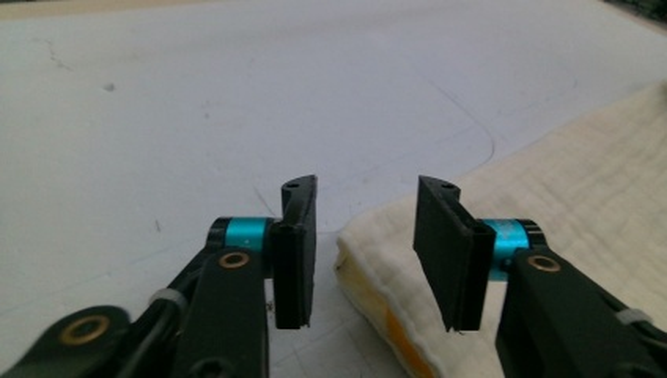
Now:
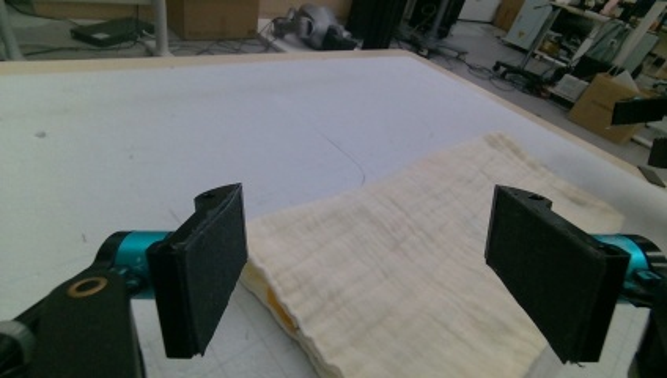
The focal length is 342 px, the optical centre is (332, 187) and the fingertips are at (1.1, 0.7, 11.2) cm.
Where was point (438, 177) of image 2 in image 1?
[606, 150]
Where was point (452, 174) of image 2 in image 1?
[625, 144]
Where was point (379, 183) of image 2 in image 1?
[524, 159]
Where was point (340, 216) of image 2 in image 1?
[479, 210]
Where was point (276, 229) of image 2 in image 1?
[394, 229]
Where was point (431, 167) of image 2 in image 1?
[595, 136]
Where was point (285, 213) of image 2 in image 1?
[404, 206]
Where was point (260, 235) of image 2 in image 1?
[371, 237]
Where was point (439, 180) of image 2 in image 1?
[608, 155]
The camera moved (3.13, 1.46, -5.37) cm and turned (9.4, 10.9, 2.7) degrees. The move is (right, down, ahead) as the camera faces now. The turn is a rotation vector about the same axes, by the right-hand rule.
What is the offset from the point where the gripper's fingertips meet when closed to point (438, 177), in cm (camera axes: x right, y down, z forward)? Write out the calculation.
Match in image 1: (606, 150)
Lens distortion: small
Without the rotation = (606, 150) rotated by (-9.4, -10.9, -2.7) degrees = (511, 198)
Parallax in x = 511 - 438 = 73 px
Pixels from centre = 511 - 332 = 179 px
Depth = (focal length * move right - pixels from centre * move ahead) / parallax = (342 * 3.13 - 179 * (-5.37)) / 73 = (1070.46 - (-961.23)) / 73 = 2031.69 / 73 = 27.8 cm
Right of the camera = (x - centre x) * depth / focal length = (438 - 332) * 27.8 / 342 = 8.6 cm
Down from the camera = (y - centre y) * depth / focal length = (177 - 187) * 27.8 / 342 = -0.8 cm
Offset = (right, down, depth) - fingertips = (8.6, -0.8, 27.8) - (1.1, 0.7, 11.2) = (7.5, -1.5, 16.6) cm
Is that point where the fingertips would close? no
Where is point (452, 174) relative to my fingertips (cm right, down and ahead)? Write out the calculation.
Match in image 1: (625, 144)
Lens distortion: small
Without the rotation = (625, 144) rotated by (-9.4, -10.9, -2.7) degrees = (524, 192)
Parallax in x = 524 - 452 = 72 px
Pixels from centre = 524 - 332 = 192 px
Depth = (focal length * move right - pixels from centre * move ahead) / parallax = (342 * 3.13 - 192 * (-5.37)) / 72 = (1070.46 - (-1031.04)) / 72 = 2101.5 / 72 = 29.2 cm
Right of the camera = (x - centre x) * depth / focal length = (452 - 332) * 29.2 / 342 = 10.2 cm
Down from the camera = (y - centre y) * depth / focal length = (174 - 187) * 29.2 / 342 = -1.1 cm
Offset = (right, down, depth) - fingertips = (10.2, -1.1, 29.2) - (1.1, 0.7, 11.2) = (9.1, -1.8, 18.0) cm
Is that point where the fingertips would close? no
